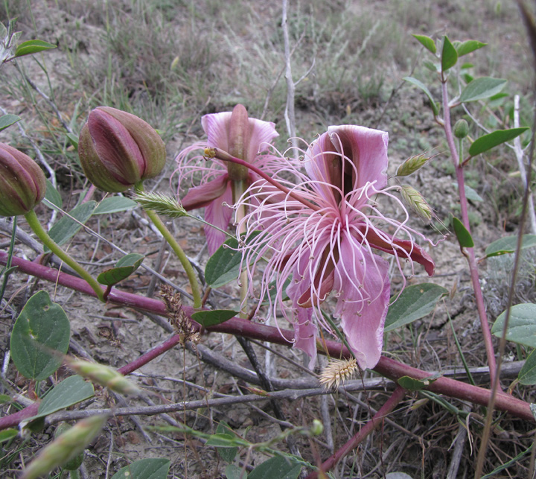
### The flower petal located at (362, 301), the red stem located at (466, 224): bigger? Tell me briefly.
The red stem, at its longest.

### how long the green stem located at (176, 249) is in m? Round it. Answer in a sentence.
It measures roughly 0.04 metres.

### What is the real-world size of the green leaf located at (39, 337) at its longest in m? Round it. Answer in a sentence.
I'd put the green leaf located at (39, 337) at 0.02 metres.

